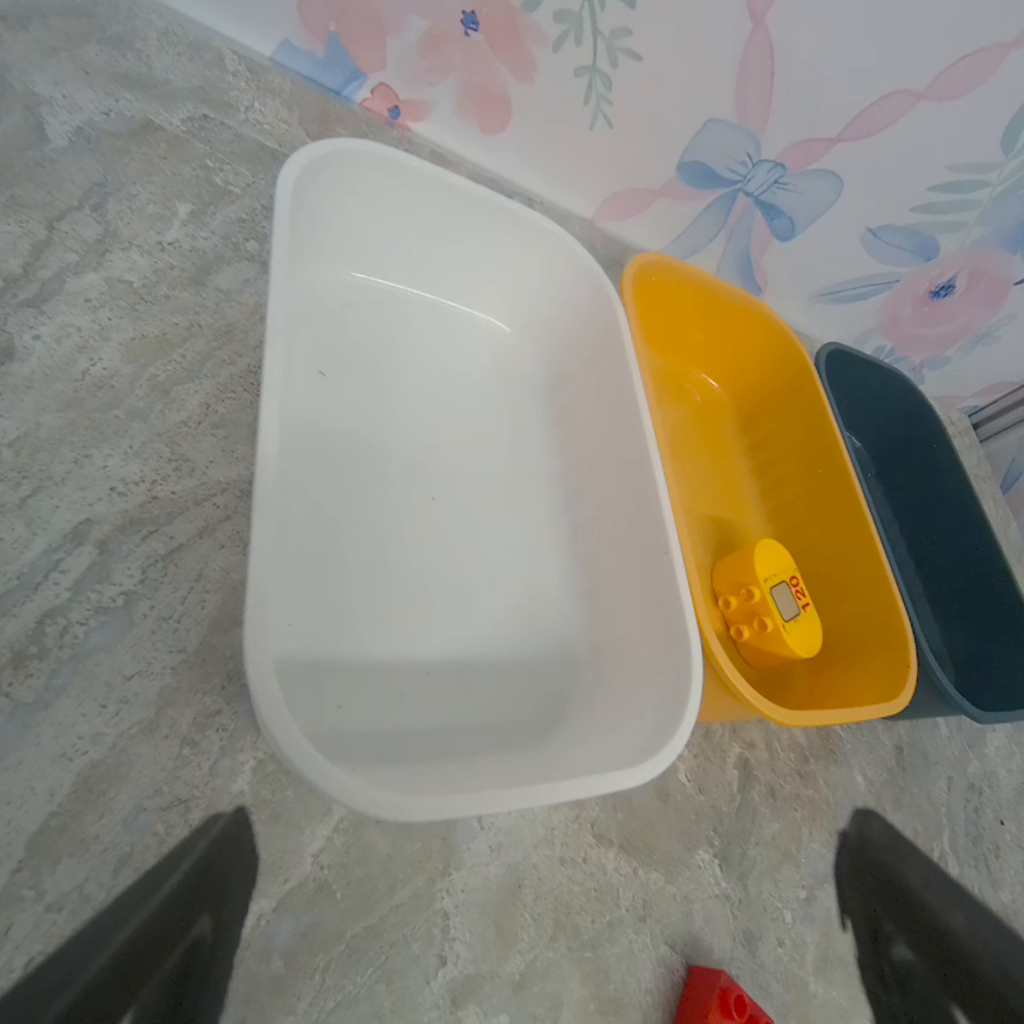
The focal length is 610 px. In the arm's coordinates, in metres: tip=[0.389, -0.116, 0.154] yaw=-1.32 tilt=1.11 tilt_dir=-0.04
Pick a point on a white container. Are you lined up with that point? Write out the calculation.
White container: at (477, 655)
Spot straight below the gripper: (314, 879)
Gap right in the picture ~ 0.050 m
Gap up in the picture ~ 0.076 m
Picture right, in the arm's axes = (cos(yaw), sin(yaw)) = (cos(-1.32), sin(-1.32)) = (0.248, -0.969)
Picture up, in the arm's axes = (-sin(yaw), cos(yaw)) = (0.969, 0.248)
Move = gap right * picture right + gap up * picture up = 0.050 * (0.248, -0.969) + 0.076 * (0.969, 0.248) = (0.086, -0.030) m
New position = tip + move = (0.389, -0.116) + (0.086, -0.030) = (0.475, -0.146) m
Length of the move = sqrt(0.086**2 + (-0.030)**2) = 0.091 m
Lined up (within 0.02 m)? 0.091 >= 0.02, so no
